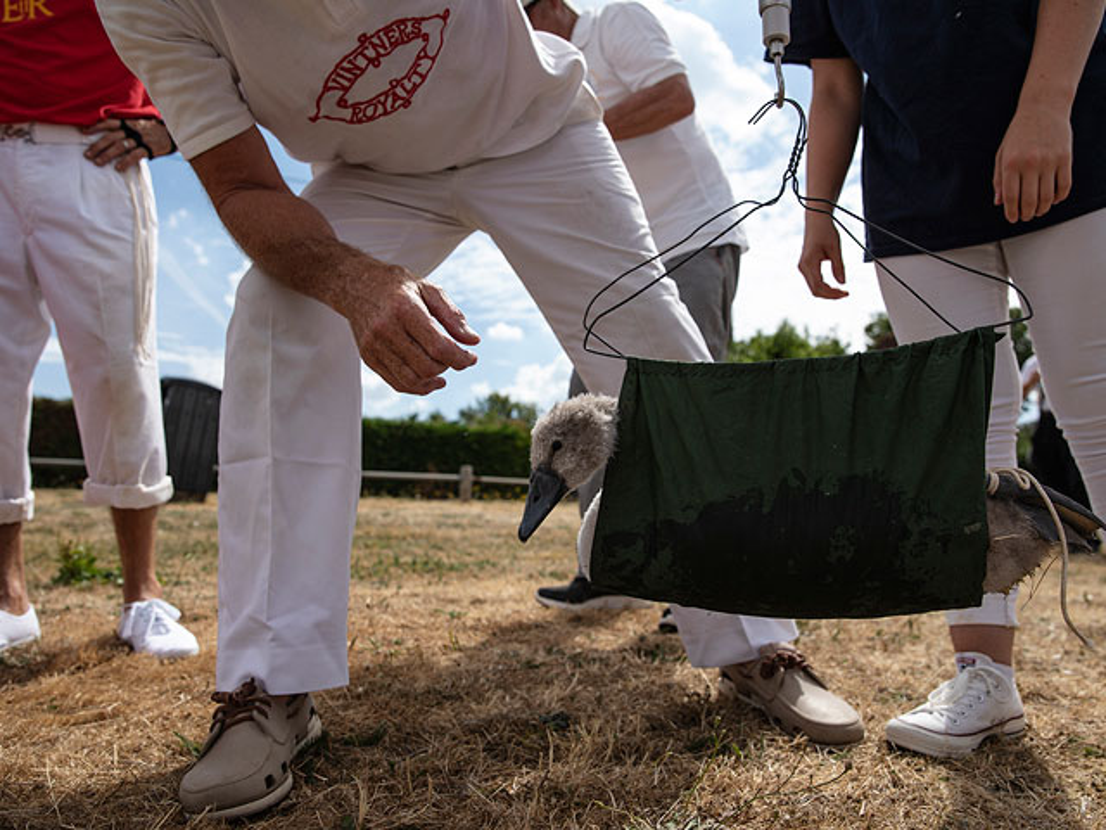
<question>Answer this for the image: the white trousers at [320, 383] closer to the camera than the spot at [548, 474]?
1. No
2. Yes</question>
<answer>1</answer>
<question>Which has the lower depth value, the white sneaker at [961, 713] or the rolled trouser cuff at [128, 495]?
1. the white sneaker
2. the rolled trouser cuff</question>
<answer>1</answer>
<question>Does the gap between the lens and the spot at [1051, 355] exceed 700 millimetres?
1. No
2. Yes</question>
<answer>2</answer>
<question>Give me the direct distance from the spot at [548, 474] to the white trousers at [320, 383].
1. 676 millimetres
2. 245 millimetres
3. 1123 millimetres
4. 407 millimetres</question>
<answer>4</answer>
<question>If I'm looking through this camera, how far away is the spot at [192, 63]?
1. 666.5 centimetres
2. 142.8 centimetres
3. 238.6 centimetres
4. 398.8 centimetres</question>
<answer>2</answer>
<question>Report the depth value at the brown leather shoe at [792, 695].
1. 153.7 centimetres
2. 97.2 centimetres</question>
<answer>1</answer>
